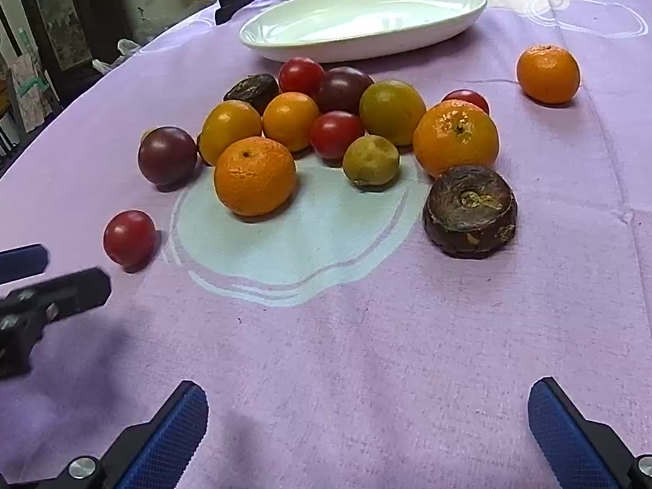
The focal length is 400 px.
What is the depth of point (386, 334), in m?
0.151
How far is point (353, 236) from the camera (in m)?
0.186
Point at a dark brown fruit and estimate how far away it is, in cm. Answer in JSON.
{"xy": [470, 211], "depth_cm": 16.0}
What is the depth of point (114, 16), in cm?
115.9
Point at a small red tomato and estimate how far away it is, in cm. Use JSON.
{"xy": [128, 240], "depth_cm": 18.7}
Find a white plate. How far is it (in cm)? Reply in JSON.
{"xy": [359, 21], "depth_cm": 38.1}
